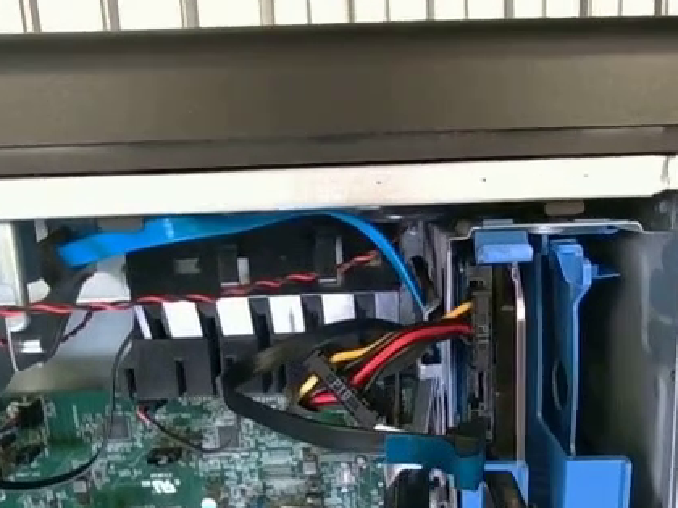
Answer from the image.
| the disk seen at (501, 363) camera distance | 7.6 in. |
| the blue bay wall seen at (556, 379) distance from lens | 9.4 in. |
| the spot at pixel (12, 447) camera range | 13.8 in. |
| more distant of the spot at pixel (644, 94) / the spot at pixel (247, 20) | The spot at pixel (247, 20). |
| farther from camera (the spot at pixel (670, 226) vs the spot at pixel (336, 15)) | The spot at pixel (336, 15). |
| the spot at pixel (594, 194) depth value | 6.6 in. |
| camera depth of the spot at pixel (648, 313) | 8.3 in. |
